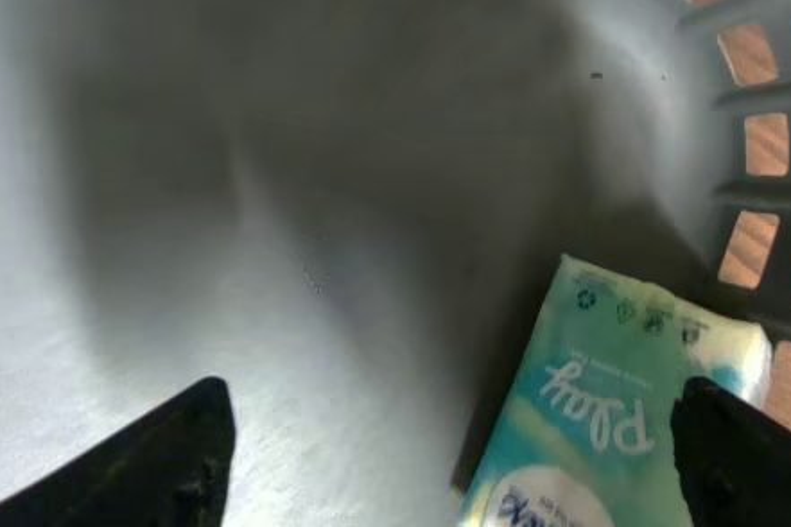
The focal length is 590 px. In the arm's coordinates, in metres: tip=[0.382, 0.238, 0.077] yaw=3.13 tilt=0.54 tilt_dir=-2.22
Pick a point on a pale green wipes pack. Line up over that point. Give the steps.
Pale green wipes pack: at (578, 465)
Where the gripper would land: (370, 331)
Gap right in the picture ≈ 0.042 m
Gap up in the picture ≈ -0.027 m
Picture right, in the arm's axes = (cos(yaw), sin(yaw)) = (cos(3.13), sin(3.13)) = (-1.000, 0.012)
Picture up, in the arm's axes = (-sin(yaw), cos(yaw)) = (-0.012, -1.000)
Move = gap right · picture right + gap up · picture up = 0.042 · (-1.000, 0.012) + (-0.027) · (-0.012, -1.000) = (-0.042, 0.028) m
New position = tip + move = (0.382, 0.238) + (-0.042, 0.028) = (0.340, 0.266) m
Length of the move = √((-0.042)² + 0.028²) = 0.050 m
Lined up to begin with (within 0.02 m)? 0.050 ≥ 0.02, so no
